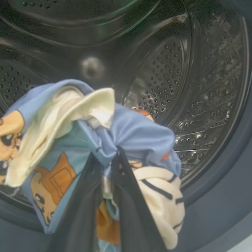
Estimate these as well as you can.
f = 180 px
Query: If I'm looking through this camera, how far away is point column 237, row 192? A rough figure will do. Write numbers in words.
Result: Eighteen centimetres.
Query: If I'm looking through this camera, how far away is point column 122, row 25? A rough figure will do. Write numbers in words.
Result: Forty-one centimetres.
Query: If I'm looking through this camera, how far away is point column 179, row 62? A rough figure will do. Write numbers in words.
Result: Forty-eight centimetres.
